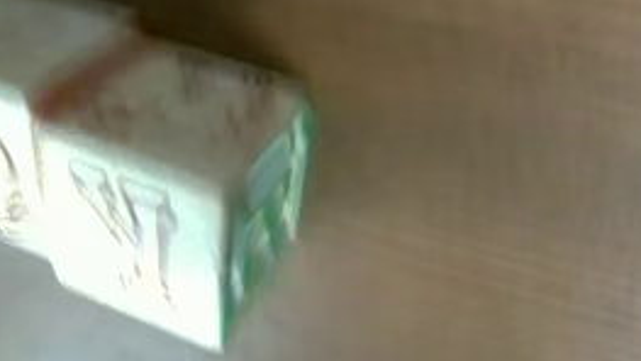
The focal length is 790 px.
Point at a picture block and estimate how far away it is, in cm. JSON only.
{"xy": [176, 145], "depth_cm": 10.5}
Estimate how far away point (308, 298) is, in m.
0.146
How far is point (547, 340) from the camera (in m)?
0.126
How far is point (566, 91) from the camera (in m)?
0.104
